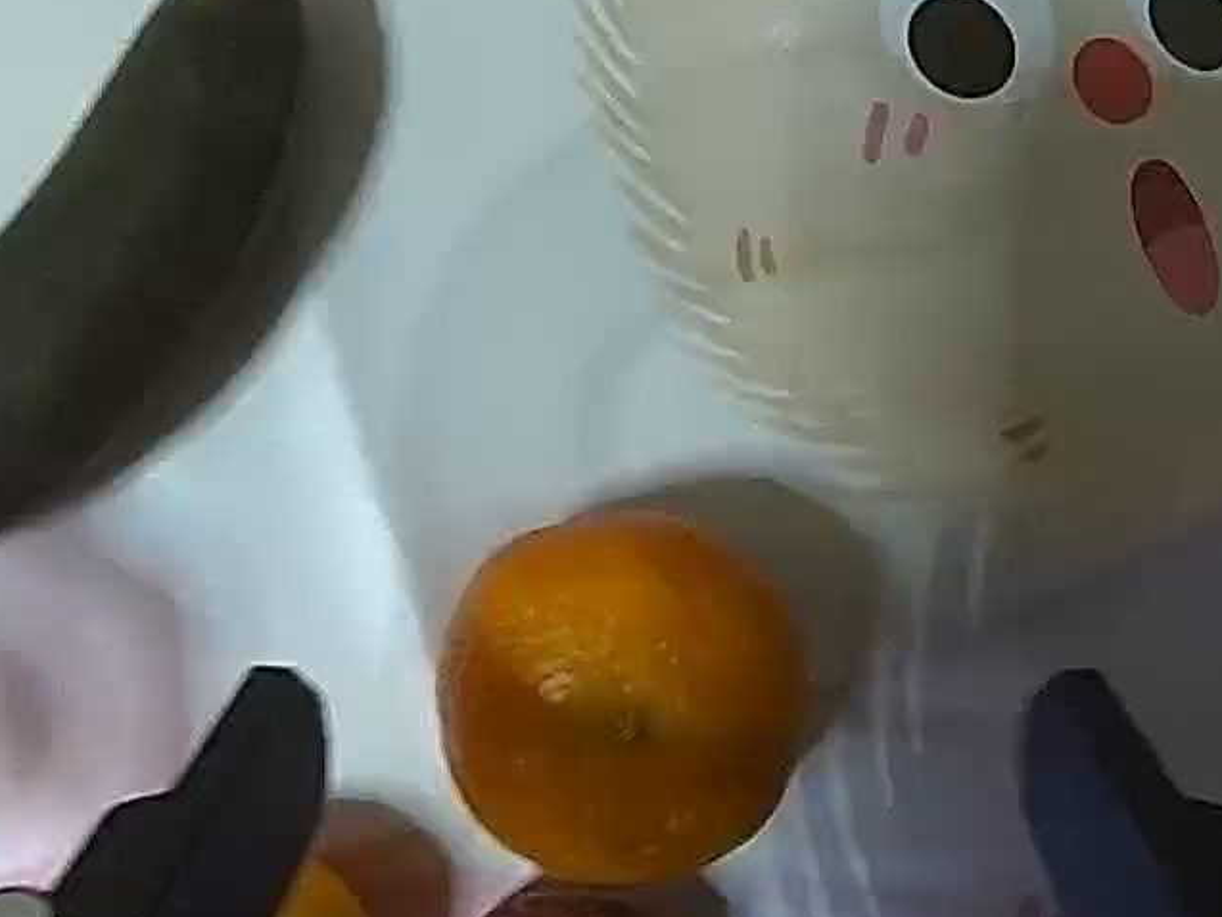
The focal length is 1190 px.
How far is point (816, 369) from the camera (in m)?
0.17
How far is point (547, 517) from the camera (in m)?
0.16
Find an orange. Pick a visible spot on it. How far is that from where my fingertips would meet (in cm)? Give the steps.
Where the fingertips would meet: pixel (658, 695), depth ≈ 13.1 cm
Orange: pixel (624, 693), depth ≈ 12.7 cm
Ahead = object depth - fingertip depth = 12.7 - 13.1 = -0.4 cm
Right of the fingertips ≈ -0.4 cm
Down from the fingertips ≈ -0.1 cm
Distance = √(ahead² + right² + down²) = √((-0.4)² + (-0.4)² + (-0.1)²) = 0.6 cm
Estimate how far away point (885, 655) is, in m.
0.17
